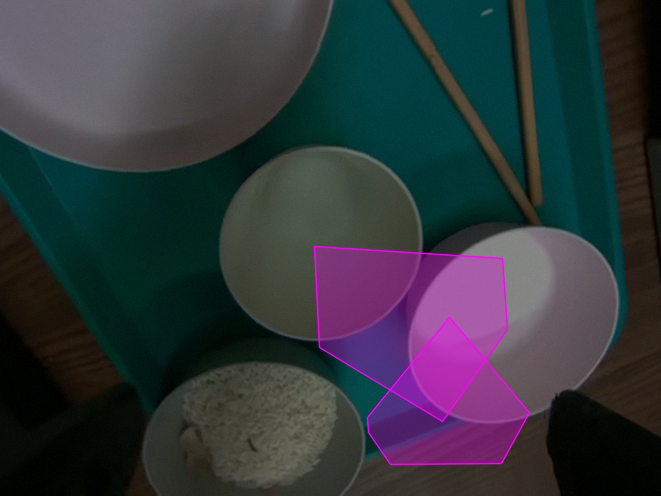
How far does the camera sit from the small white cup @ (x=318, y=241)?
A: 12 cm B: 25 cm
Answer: B
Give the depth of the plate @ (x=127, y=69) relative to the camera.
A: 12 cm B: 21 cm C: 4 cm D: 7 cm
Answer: B
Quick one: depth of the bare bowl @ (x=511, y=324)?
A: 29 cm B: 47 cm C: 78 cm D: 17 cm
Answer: A
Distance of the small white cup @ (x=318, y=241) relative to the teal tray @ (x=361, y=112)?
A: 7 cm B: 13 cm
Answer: A
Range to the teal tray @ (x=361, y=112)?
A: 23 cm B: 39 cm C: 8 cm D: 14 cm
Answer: A
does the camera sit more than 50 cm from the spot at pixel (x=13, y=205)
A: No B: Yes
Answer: A
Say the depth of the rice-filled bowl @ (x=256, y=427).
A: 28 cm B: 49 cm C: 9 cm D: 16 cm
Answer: A
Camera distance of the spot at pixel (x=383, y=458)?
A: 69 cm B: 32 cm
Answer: B
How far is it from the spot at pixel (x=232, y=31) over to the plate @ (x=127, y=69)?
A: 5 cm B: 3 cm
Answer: A
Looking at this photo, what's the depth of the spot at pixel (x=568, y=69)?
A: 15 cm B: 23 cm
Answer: B
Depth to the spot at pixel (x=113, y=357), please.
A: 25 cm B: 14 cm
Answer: A
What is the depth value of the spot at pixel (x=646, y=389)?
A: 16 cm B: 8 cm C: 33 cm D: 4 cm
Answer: C
